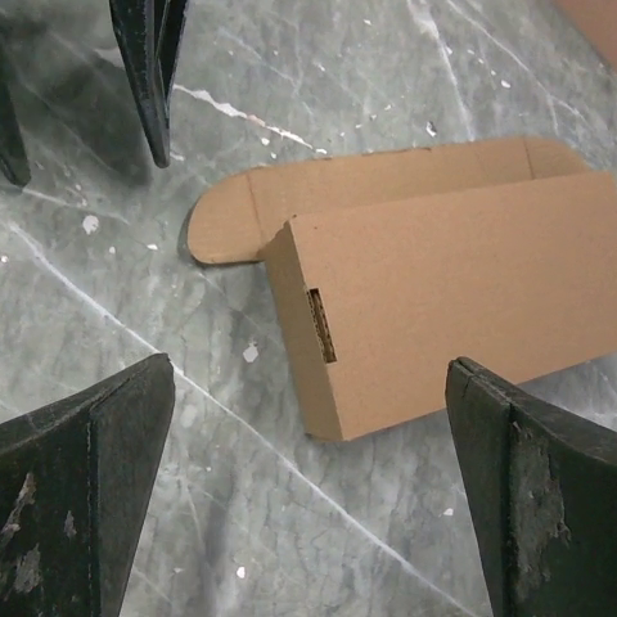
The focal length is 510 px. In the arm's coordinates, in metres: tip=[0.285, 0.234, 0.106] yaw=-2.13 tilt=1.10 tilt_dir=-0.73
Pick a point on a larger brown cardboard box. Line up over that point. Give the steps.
Larger brown cardboard box: pixel (517, 277)
Spot straight below the gripper: (257, 376)
Error right in the image: about 0.110 m
Error up in the image: about 0.045 m
Image right, in the arm's axes = (cos(yaw), sin(yaw)) = (cos(-2.13), sin(-2.13)) = (-0.531, -0.848)
Image up, in the arm's axes = (-sin(yaw), cos(yaw)) = (0.848, -0.531)
Move = error right * image right + error up * image up = 0.110 * (-0.531, -0.848) + 0.045 * (0.848, -0.531) = (-0.020, -0.117) m
New position = tip + move = (0.285, 0.234) + (-0.020, -0.117) = (0.265, 0.117) m
Distance to move = sqrt((-0.020)^2 + (-0.117)^2) = 0.119 m
Lined up already (within 0.02 m)? 0.119 >= 0.02, so no
